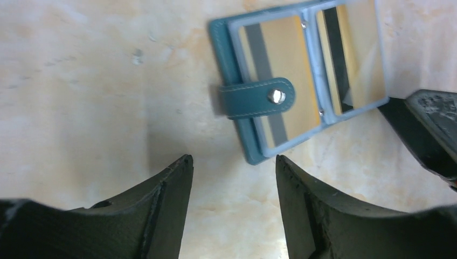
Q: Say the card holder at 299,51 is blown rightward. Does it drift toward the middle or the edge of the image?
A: the edge
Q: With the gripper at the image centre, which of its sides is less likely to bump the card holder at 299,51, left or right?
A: left
